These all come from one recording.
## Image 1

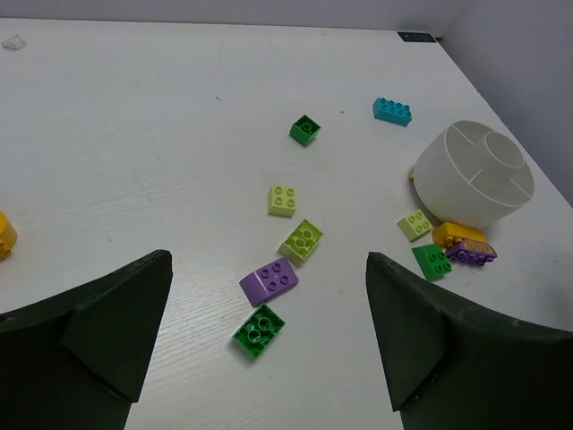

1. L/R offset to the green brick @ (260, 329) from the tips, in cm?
Just about 1.5 cm to the left.
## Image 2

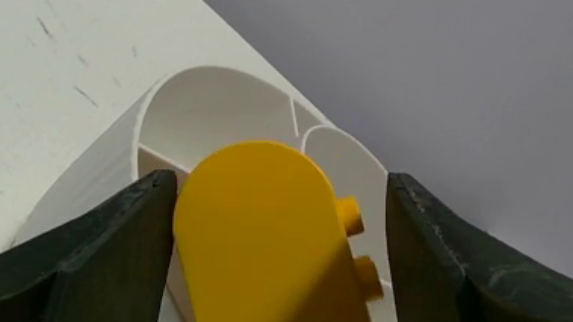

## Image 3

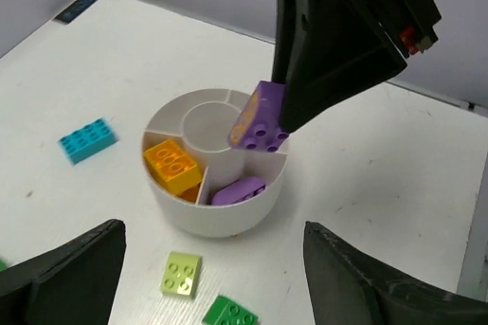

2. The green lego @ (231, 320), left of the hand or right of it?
Should be right.
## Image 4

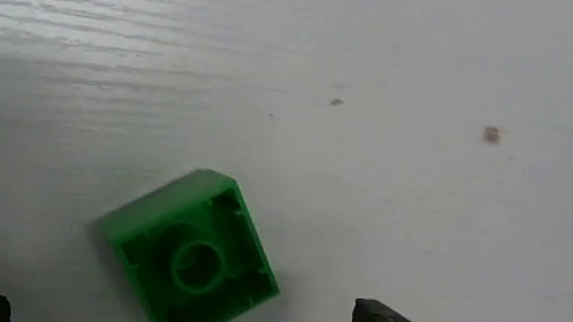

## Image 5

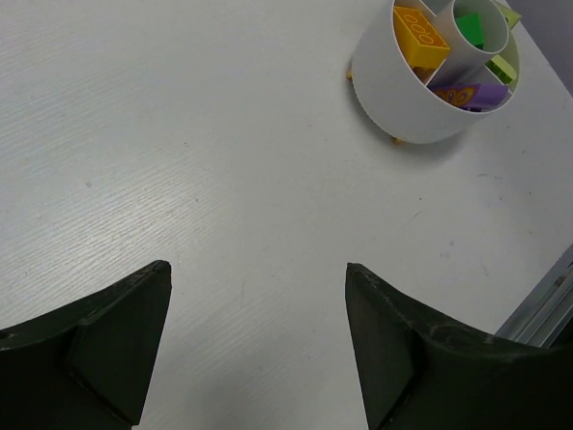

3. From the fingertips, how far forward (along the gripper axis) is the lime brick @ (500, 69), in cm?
The lime brick @ (500, 69): 26.4 cm.
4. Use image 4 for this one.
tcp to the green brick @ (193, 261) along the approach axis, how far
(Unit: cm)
Looks like 1.0 cm.
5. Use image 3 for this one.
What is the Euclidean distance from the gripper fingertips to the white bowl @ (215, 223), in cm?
Something like 21.2 cm.
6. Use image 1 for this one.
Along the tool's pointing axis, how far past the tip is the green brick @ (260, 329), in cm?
5.6 cm.
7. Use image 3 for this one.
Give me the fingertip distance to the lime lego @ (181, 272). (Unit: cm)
About 24.5 cm.
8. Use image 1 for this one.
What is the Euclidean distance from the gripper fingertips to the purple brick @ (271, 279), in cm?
Distance is 24.1 cm.
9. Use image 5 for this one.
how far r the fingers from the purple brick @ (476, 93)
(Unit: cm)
My estimate: 27.9 cm.
